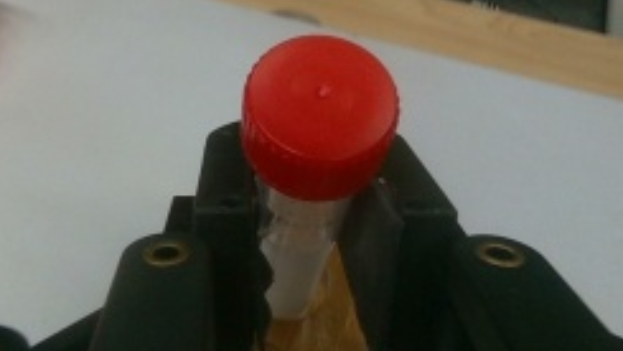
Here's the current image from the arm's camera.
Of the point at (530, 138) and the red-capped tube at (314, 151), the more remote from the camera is the point at (530, 138).
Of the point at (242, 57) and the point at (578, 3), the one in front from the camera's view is the point at (242, 57).
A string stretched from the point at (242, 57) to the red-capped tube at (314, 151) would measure 10.6 inches.
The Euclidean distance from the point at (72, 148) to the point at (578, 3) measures 62.5 inches.
